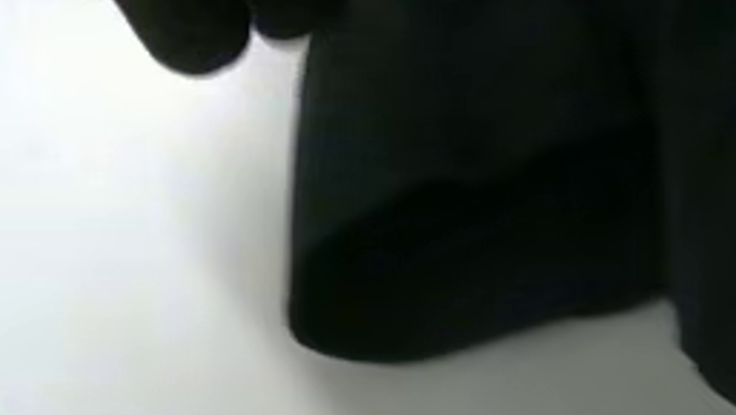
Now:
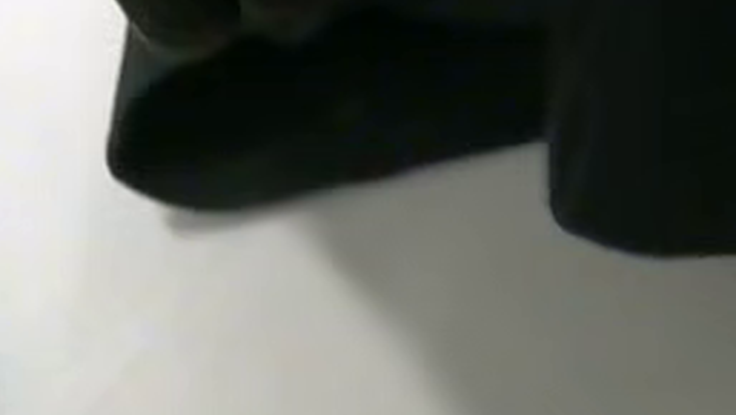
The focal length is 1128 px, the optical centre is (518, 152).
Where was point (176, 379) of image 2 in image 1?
out of view
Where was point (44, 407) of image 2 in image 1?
out of view
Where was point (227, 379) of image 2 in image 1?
out of view
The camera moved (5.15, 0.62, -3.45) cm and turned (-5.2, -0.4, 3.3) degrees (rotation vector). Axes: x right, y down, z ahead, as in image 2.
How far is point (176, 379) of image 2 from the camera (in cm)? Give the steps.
Same point in image 1: out of view, so can't triangulate
Estimated depth: about 20.4 cm
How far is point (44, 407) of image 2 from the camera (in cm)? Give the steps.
Same point in image 1: out of view, so can't triangulate
Estimated depth: about 21.7 cm
